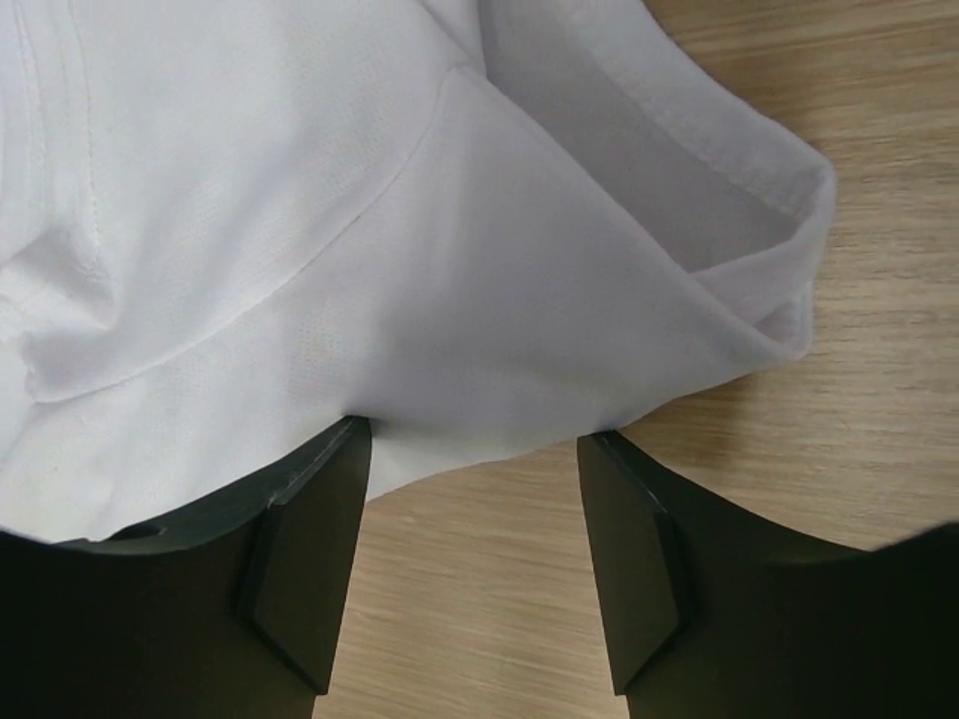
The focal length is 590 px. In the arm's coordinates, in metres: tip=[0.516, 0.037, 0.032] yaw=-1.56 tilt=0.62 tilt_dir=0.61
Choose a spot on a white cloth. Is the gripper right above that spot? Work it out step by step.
White cloth: pixel (490, 228)
Where the gripper would land: (472, 428)
Error right in the picture ≈ 0.003 m
Error up in the picture ≈ 0.050 m
Picture right, in the arm's axes = (cos(yaw), sin(yaw)) = (cos(-1.56), sin(-1.56)) = (0.011, -1.000)
Picture up, in the arm's axes = (-sin(yaw), cos(yaw)) = (1.000, 0.011)
Move = error right × picture right + error up × picture up = 0.003 × (0.011, -1.000) + 0.050 × (1.000, 0.011) = (0.050, -0.002) m
Target = tip + move = (0.516, 0.037) + (0.050, -0.002) = (0.566, 0.035) m
Distance to move = √(0.050² + (-0.002)²) = 0.050 m
Lined up (within 0.02 m)? 0.050 ≥ 0.02, so no
